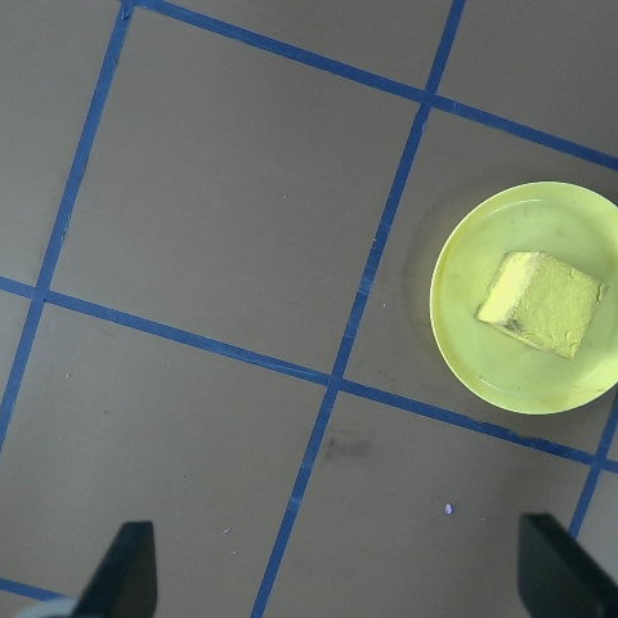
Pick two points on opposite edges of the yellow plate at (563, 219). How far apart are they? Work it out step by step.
Physical span ≈ 18.7 cm
Edge pixels: (542, 182), (542, 413)
Span in pixels = 413 - 182 = 231 px
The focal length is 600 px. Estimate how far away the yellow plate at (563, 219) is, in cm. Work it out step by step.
Depth = focal length × physical span / span in pixels = 600 × 18.7 / 231 = 48.6 cm
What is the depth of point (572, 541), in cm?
13.0
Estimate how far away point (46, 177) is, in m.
0.46
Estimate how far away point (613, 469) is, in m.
0.51
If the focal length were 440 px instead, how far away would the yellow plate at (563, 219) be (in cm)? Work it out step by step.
Depth = focal length × physical span / span in pixels = 440 × 18.7 / 231 = 35.6 cm
